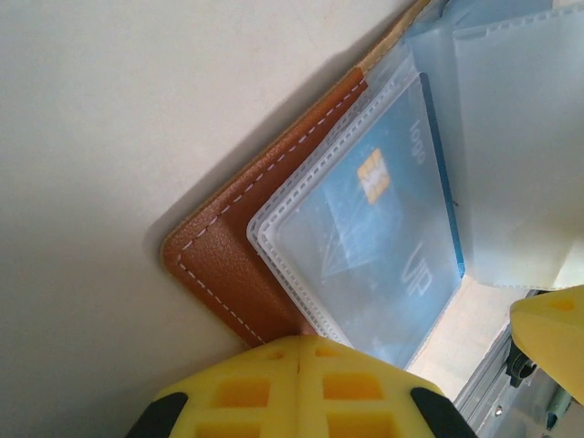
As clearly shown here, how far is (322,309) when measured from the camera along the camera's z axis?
82 millimetres

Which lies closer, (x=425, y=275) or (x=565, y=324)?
(x=565, y=324)

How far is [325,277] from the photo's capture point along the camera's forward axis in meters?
0.080

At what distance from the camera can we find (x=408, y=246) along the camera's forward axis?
0.099 m

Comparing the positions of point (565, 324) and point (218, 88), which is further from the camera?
point (565, 324)

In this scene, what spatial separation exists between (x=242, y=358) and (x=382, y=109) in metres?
0.064

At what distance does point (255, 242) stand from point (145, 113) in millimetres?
29

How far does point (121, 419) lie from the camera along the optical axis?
67 mm

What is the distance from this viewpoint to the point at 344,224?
3.15 inches

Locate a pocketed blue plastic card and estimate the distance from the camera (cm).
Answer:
(384, 227), 9.0 cm

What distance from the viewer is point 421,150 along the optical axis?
3.72 inches

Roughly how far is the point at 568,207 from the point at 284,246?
0.285ft

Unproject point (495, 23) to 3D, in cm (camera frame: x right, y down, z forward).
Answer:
(4.6, -4.4, 8.1)

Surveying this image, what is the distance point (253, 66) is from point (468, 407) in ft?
0.915

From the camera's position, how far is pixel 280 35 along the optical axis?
0.069 m

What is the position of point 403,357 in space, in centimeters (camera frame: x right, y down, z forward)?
(3.6, 4.5, 11.6)

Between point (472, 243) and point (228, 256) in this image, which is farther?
point (472, 243)

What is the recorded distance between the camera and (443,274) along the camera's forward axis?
0.120 m
